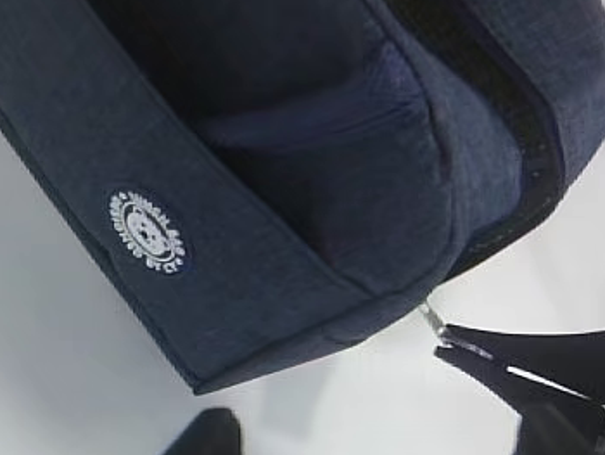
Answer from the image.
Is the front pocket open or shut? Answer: The front pocket is gaping open.
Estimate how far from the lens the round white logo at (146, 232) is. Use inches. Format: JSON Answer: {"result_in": 12}
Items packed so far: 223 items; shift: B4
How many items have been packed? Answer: So far, 223 items have been packed.
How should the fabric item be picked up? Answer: Grip a fold or edge of the fabric firmly, since it is soft and may sag when lifted.
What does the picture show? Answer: A dark blue fabric bag with a round white logo lies on a pale surface, with dark gripper parts at the bottom edge.
